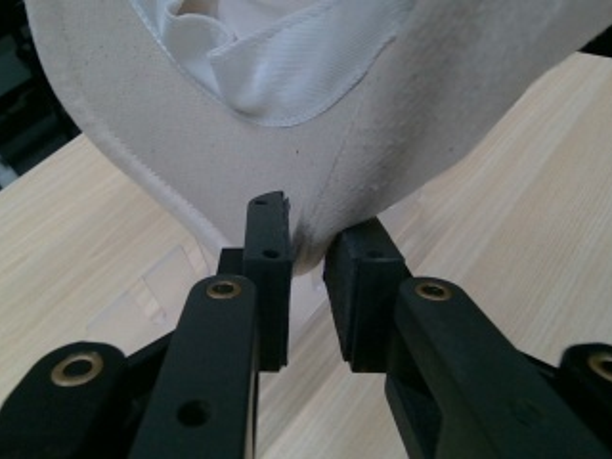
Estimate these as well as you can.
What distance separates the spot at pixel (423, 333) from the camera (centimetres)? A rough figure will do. The spot at pixel (423, 333) sits about 7 cm away.
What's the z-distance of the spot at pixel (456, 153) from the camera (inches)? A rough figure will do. 4 in or so.
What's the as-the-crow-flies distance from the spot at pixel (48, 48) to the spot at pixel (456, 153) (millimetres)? Roughly 161 mm in a straight line.
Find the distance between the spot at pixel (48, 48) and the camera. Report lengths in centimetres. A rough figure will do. It's 16 cm away.
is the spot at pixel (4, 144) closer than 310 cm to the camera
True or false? True.
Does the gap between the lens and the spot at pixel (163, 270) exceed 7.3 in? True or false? True.
